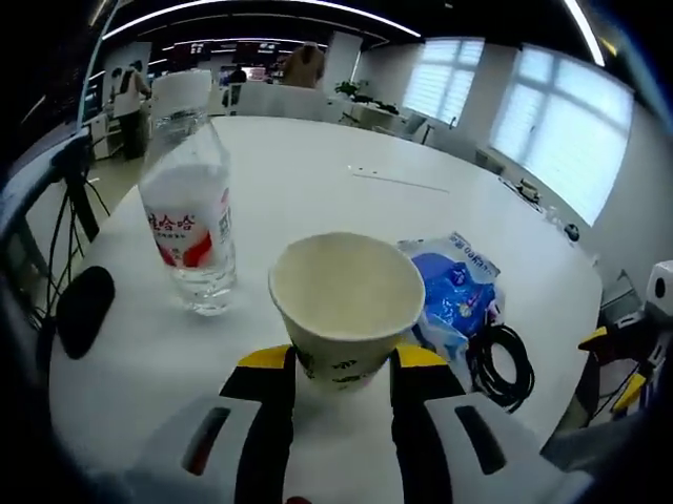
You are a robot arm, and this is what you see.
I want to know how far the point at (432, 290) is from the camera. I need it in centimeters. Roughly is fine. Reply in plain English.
The distance from the camera to the point at (432, 290) comes out to 21 cm.
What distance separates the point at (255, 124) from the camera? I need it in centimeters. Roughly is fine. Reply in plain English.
The photo places the point at (255, 124) at a depth of 65 cm.
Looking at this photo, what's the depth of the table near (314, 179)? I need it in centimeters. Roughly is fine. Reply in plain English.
The table near (314, 179) sits 39 cm from the camera.
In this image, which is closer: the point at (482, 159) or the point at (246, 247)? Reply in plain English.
Between the point at (482, 159) and the point at (246, 247), the lens is nearest to the point at (246, 247).
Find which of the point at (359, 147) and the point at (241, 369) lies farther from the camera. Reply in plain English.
Of the point at (359, 147) and the point at (241, 369), the one with the larger depth is the point at (359, 147).
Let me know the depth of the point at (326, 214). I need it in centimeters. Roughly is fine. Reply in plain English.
From where the picture was taken, the point at (326, 214) is about 31 cm away.
